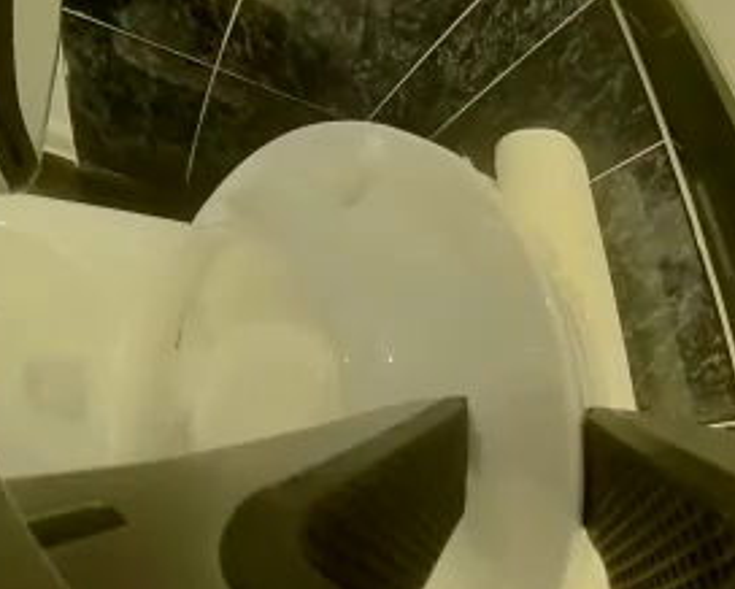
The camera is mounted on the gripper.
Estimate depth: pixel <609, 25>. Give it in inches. 12.3
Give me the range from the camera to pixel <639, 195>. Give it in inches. 10.9
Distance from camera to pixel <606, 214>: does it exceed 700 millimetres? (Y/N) N
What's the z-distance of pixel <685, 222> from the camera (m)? 0.237
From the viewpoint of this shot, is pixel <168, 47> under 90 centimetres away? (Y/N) Y
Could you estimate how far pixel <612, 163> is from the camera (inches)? 12.0
